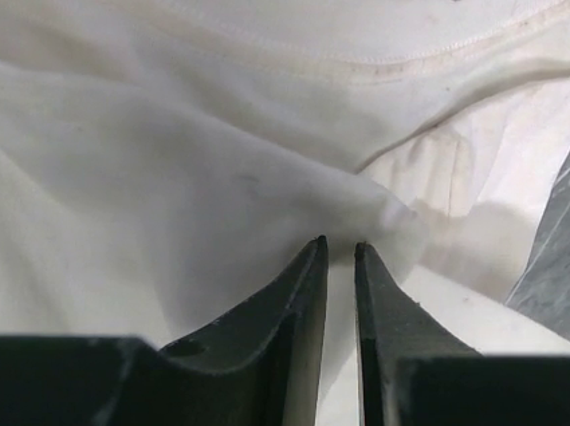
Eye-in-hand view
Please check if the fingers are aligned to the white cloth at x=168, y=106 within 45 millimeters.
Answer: Nope.
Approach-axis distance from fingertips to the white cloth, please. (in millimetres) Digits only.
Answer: 17
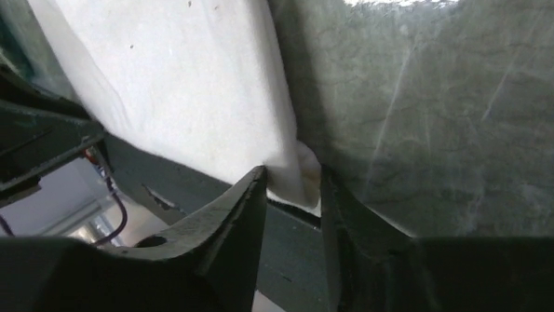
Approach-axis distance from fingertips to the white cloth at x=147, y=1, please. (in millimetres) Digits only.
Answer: 72
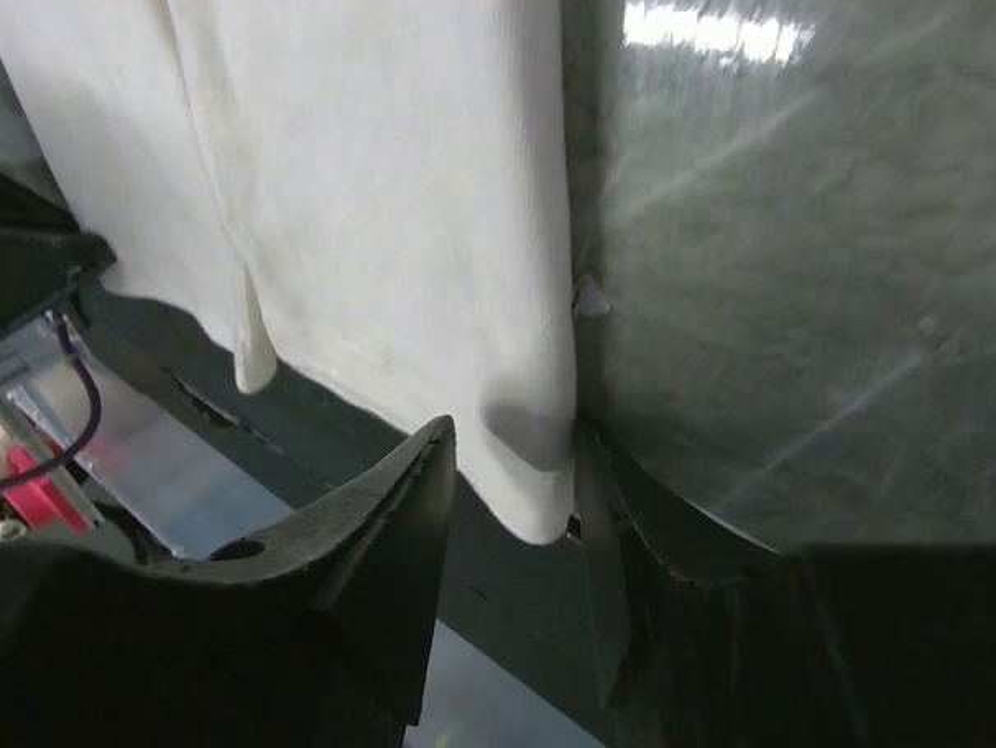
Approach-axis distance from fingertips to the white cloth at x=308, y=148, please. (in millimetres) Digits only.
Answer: 53
